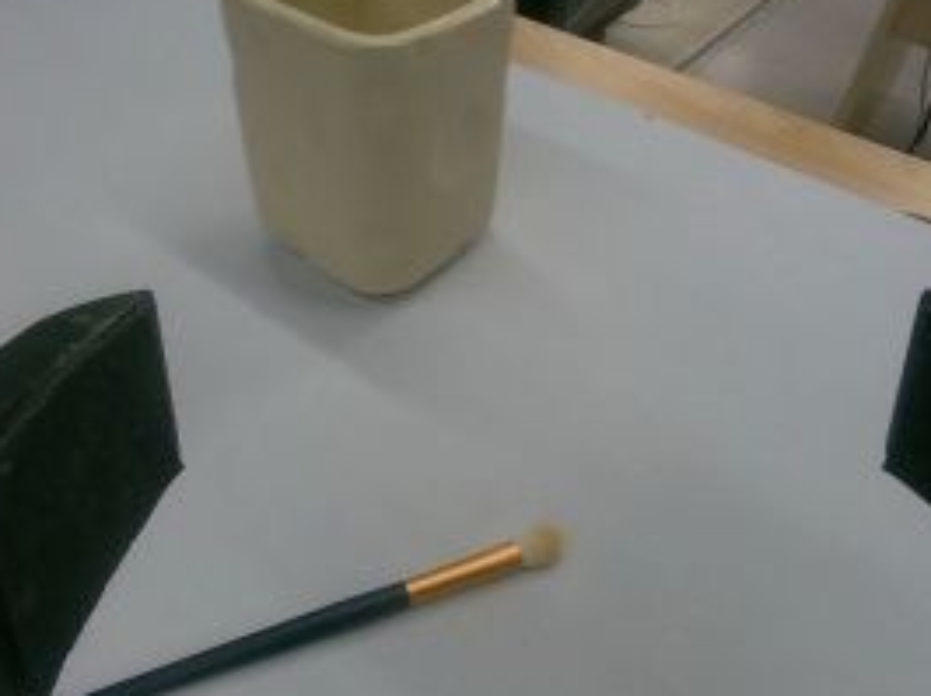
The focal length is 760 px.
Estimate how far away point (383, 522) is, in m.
0.236
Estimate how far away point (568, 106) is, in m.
0.421
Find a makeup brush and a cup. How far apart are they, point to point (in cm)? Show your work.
Makeup brush: pixel (533, 550), depth ≈ 22.6 cm
Cup: pixel (369, 15), depth ≈ 30.3 cm
Difference in the image plane ≈ 20.1 cm
Depth difference = 30.3 − 22.6 = 7.7 cm
Distance = √(difference in the image plane² + depth difference²) = √(20.1² + 7.7²) = 21.5 cm
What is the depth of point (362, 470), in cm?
24.9
